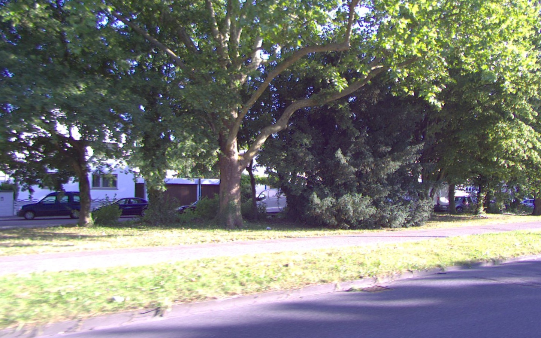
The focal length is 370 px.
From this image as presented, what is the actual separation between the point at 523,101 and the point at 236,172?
17.1 meters

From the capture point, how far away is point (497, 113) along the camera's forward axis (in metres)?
21.0

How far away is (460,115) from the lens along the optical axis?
1963 centimetres

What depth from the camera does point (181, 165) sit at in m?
13.6

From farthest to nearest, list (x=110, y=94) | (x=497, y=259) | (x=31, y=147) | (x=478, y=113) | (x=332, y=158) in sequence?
(x=478, y=113), (x=332, y=158), (x=31, y=147), (x=110, y=94), (x=497, y=259)

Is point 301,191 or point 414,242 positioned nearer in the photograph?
point 414,242

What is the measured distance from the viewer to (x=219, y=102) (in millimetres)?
12869

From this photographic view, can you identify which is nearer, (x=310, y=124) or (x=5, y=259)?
(x=5, y=259)

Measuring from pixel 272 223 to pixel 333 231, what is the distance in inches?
153

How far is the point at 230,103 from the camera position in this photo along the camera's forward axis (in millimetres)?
12839

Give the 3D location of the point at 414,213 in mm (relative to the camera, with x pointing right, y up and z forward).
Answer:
(6987, -2085, 17795)

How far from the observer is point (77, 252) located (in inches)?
354

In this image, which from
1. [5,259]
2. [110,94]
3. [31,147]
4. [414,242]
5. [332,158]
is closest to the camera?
[5,259]

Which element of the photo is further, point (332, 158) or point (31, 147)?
point (332, 158)

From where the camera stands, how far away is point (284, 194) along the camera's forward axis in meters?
20.4

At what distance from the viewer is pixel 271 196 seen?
23571mm

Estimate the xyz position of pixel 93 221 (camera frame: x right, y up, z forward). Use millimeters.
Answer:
(-7507, -2133, 15522)

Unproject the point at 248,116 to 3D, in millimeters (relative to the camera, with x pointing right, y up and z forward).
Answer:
(-1104, 2596, 19128)

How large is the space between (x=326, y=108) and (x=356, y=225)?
6072mm

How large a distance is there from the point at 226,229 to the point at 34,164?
815cm

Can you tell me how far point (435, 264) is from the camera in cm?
802

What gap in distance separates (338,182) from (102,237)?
33.1ft

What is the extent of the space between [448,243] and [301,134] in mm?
7913
